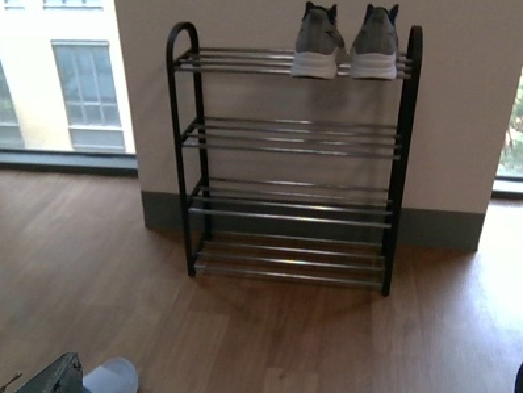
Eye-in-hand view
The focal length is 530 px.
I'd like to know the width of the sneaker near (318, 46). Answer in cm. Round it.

10 cm

